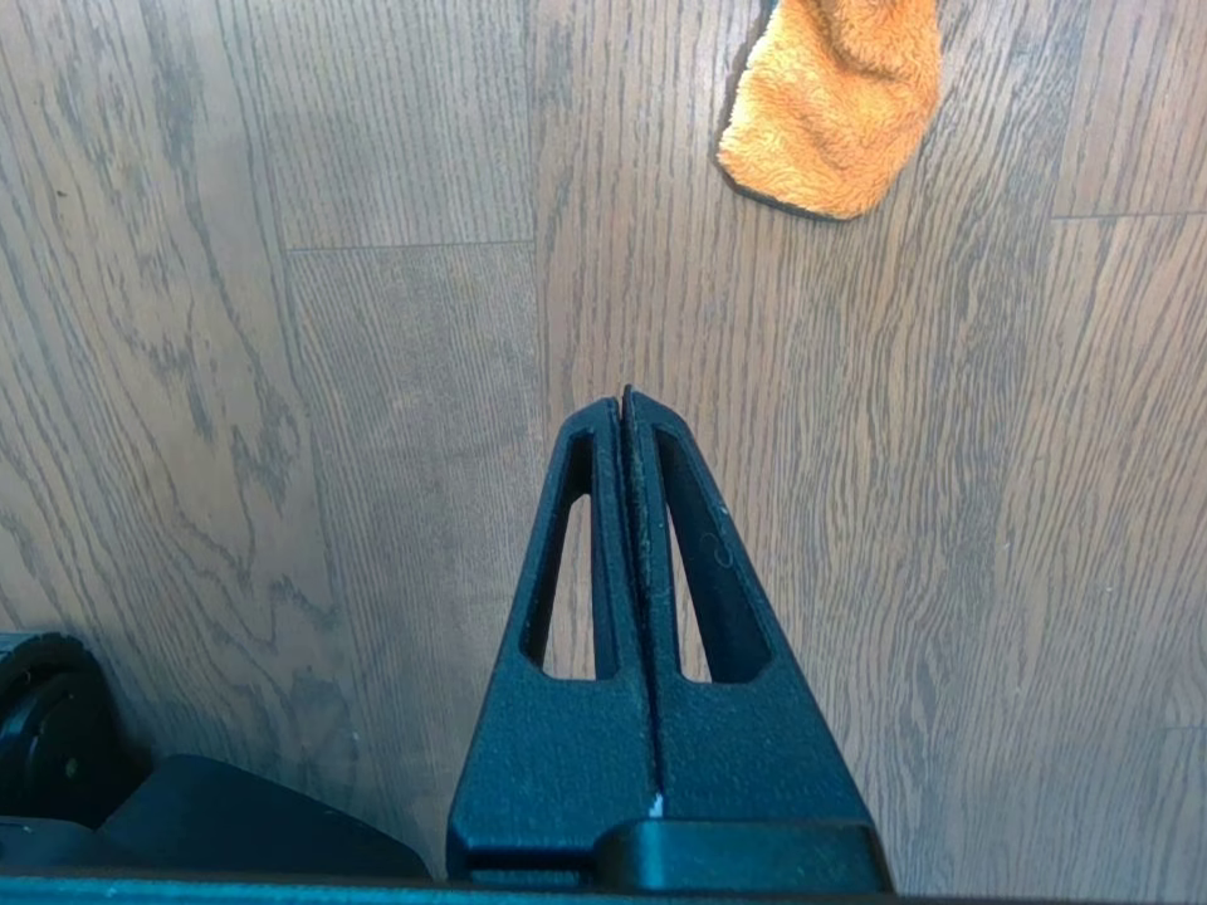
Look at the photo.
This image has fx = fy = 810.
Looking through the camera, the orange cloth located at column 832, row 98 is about 347 mm away.
